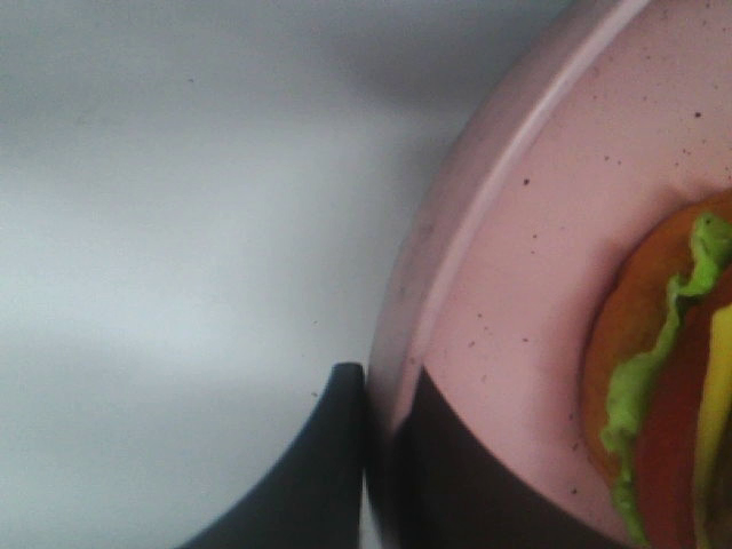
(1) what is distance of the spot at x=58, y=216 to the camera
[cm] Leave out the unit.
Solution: 18.0
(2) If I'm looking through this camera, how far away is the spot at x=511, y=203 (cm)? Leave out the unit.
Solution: 10.8
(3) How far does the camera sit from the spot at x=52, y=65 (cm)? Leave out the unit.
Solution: 17.6
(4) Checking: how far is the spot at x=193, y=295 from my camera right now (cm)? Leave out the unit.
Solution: 20.3
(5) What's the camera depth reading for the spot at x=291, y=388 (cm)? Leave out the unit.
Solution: 22.5
